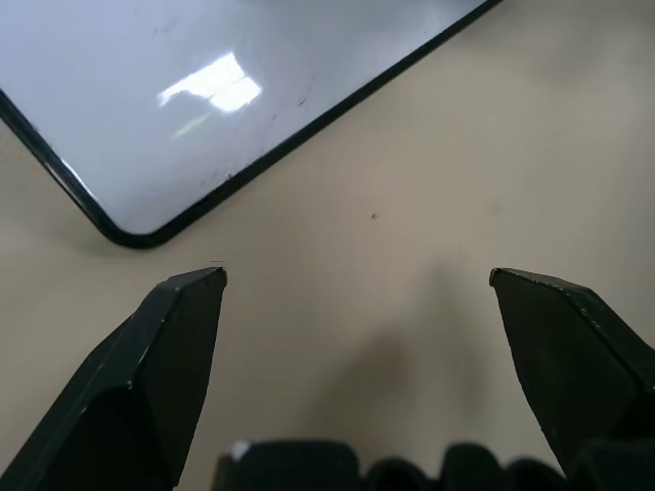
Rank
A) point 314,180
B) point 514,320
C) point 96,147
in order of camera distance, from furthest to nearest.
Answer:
point 314,180, point 96,147, point 514,320

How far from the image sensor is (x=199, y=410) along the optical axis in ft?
0.265

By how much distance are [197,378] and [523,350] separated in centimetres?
7.0

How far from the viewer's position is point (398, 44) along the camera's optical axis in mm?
172

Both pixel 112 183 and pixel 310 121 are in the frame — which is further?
pixel 310 121

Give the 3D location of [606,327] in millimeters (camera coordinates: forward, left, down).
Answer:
(67, -47, 14)

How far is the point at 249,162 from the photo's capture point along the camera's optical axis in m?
0.136

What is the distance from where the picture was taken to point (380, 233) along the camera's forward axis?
0.140m

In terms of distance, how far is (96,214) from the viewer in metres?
0.115

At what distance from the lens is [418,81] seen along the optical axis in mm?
175

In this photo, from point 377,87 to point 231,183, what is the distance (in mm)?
78

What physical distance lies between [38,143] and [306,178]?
3.18 inches

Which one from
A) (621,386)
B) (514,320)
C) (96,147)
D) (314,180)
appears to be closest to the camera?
(621,386)

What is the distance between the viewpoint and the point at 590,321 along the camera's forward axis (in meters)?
0.068

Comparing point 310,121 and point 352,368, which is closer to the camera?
point 352,368

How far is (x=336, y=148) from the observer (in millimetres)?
153

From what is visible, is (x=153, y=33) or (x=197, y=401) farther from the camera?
(x=153, y=33)

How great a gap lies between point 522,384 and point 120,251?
0.381 ft

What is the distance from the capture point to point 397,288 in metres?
0.129

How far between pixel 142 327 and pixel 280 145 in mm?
91

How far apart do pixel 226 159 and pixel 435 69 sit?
10.7 cm

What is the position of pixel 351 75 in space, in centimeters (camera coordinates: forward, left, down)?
(15.9, -0.9, -6.8)

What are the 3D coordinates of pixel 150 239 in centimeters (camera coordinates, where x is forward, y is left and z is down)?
(12.3, 5.5, -0.2)
